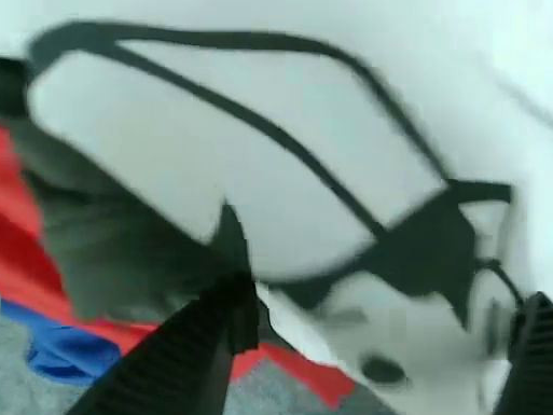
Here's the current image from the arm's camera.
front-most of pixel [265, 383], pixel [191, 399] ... pixel [191, 399]
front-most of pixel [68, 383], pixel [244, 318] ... pixel [244, 318]
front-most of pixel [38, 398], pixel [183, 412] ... pixel [183, 412]
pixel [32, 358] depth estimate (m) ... 0.223
